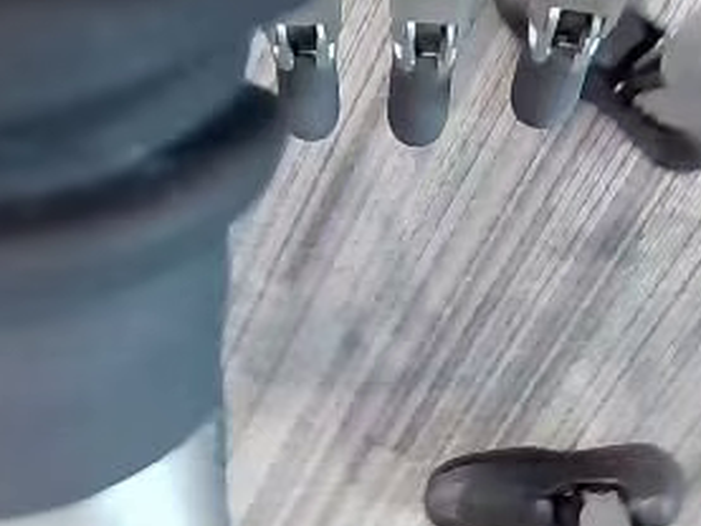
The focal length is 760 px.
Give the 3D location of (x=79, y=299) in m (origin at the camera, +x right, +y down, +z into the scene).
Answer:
(-0.026, 0.003, 0.079)

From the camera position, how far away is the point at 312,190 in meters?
0.604

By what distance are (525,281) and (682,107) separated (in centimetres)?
21.1

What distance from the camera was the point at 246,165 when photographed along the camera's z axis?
0.250 ft

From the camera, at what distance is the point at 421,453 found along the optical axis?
637 mm

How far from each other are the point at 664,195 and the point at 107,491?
1.710ft

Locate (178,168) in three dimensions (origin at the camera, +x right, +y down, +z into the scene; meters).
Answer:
(-0.015, -0.009, 0.070)

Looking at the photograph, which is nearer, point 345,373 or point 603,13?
point 603,13

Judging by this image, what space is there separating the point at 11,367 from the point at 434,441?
57.6cm

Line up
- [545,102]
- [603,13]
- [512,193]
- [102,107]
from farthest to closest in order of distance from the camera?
1. [512,193]
2. [545,102]
3. [603,13]
4. [102,107]

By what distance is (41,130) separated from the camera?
71mm

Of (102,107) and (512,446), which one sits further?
(512,446)

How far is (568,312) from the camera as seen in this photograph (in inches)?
22.90

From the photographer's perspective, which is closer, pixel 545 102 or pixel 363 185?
pixel 545 102

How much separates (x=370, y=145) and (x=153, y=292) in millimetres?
517

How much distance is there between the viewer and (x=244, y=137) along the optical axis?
7.6cm

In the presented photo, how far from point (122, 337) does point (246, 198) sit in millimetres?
20

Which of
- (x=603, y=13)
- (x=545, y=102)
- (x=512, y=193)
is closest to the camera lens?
(x=603, y=13)

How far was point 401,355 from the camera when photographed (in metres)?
0.621

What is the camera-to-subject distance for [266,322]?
64.2 cm

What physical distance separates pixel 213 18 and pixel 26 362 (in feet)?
0.128

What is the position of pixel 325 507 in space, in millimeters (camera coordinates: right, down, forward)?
(-19, 205, 670)

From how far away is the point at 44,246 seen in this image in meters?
0.074
